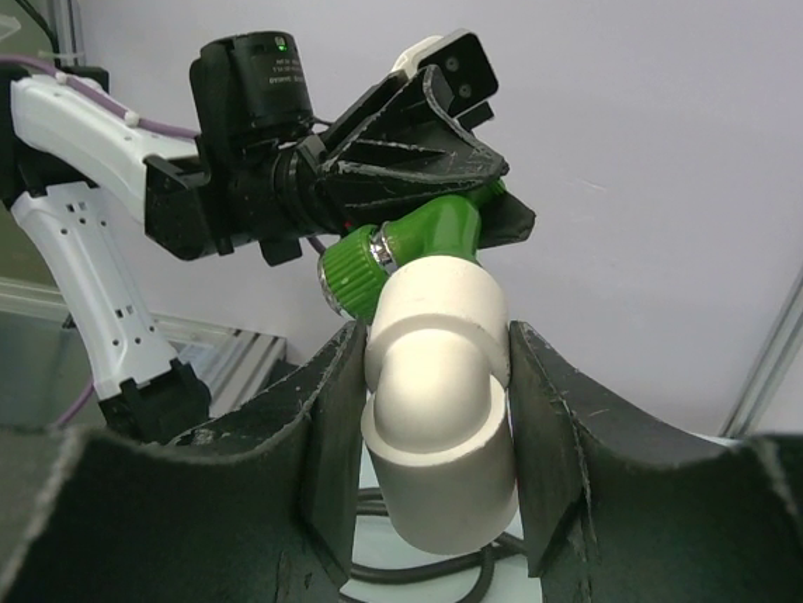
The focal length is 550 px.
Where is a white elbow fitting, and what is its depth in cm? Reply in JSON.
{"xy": [435, 426], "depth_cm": 11.8}
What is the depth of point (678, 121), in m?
0.680
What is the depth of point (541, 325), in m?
0.812
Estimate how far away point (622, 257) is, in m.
0.761
